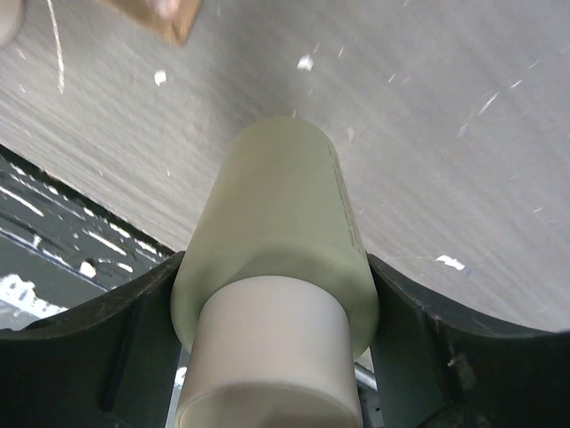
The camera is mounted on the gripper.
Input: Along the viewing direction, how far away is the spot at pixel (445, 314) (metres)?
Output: 0.081 metres
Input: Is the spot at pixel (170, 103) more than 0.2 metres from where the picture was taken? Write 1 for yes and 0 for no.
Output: 1
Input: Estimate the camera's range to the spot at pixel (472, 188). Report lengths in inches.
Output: 12.3 inches
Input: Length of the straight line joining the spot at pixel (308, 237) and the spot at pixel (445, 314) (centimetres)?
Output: 3.9 centimetres
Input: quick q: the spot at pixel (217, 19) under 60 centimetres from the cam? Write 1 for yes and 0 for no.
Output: 1
